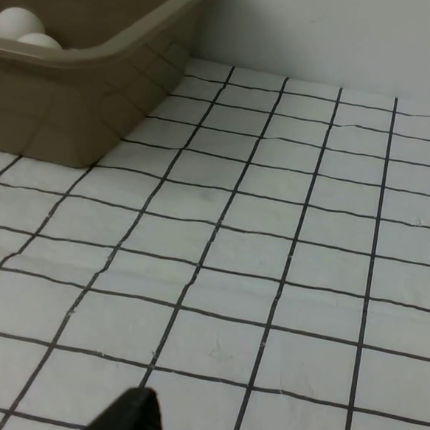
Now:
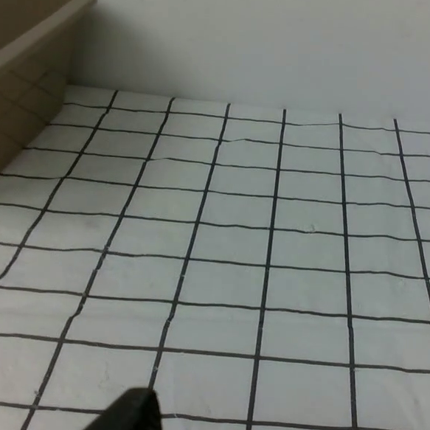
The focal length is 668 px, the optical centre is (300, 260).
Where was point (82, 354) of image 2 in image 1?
[196, 322]
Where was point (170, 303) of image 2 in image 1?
[277, 282]
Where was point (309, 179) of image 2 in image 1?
[417, 172]
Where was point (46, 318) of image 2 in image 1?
[164, 284]
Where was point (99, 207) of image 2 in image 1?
[214, 181]
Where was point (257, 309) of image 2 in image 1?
[361, 297]
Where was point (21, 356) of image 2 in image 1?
[140, 317]
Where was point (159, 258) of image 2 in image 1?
[269, 236]
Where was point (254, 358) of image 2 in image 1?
[357, 345]
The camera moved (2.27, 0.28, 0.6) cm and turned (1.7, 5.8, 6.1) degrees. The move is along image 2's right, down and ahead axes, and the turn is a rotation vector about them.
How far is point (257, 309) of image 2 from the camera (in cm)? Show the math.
Match in image 1: (361, 297)
Lens distortion: small
With the camera's turn undone = (361, 297) rotated by (-1.7, -5.8, -6.1) degrees = (298, 314)
Shift in x = 298 - 257 = 41 px
Pixels from centre = 298 - 300 = -2 px
Depth = (focal length × move right - pixels from centre × move ahead) / shift = (668 × 2.27 - (-2) × 0.6) / 41 = (1516.36 - (-1.2)) / 41 = 1517.56 / 41 = 37.0 cm
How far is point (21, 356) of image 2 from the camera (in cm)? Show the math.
Match in image 1: (140, 317)
Lens distortion: small
With the camera's turn undone = (140, 317) rotated by (-1.7, -5.8, -6.1) degrees = (74, 360)
Shift in x = 74 - 21 = 53 px
Pixels from centre = 74 - 300 = -226 px
Depth = (focal length × move right - pixels from centre × move ahead) / shift = (668 × 2.27 - (-226) × 0.6) / 53 = (1516.36 - (-135.6)) / 53 = 1651.96 / 53 = 31.2 cm
